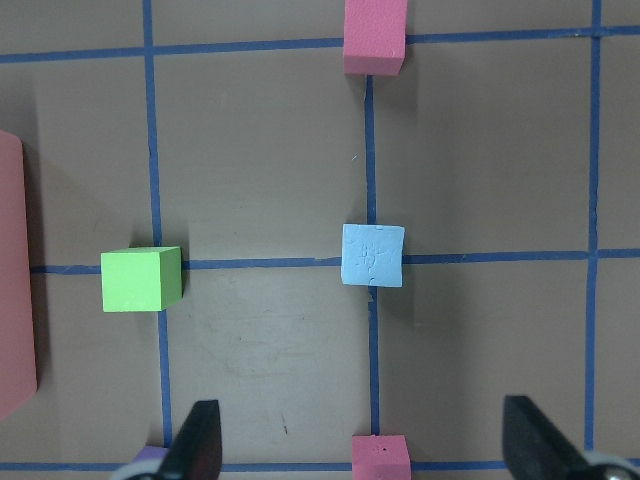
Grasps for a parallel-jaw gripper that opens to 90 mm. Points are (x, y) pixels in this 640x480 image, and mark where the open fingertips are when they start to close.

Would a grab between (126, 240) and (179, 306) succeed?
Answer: Yes

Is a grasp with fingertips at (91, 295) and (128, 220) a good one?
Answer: No

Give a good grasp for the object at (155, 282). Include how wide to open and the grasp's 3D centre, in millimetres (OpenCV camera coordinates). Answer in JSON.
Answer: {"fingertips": [[124, 314], [164, 241]], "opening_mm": 90, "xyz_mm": [-190, 38, 494]}

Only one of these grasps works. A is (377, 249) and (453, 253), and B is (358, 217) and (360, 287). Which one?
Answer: B

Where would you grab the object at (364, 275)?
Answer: [[333, 250], [409, 255]]

